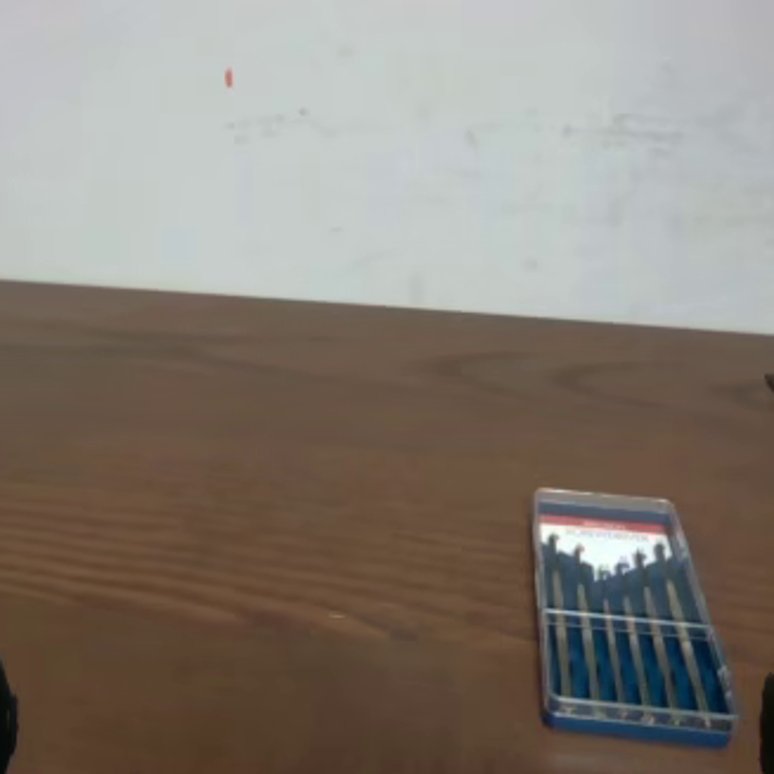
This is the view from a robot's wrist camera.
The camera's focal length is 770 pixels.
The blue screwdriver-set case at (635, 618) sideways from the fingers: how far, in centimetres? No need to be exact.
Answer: 10 right
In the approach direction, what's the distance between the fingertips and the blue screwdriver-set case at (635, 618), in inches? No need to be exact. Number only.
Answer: 7
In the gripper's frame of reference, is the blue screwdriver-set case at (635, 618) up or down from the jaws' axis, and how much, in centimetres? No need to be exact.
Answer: 14 down
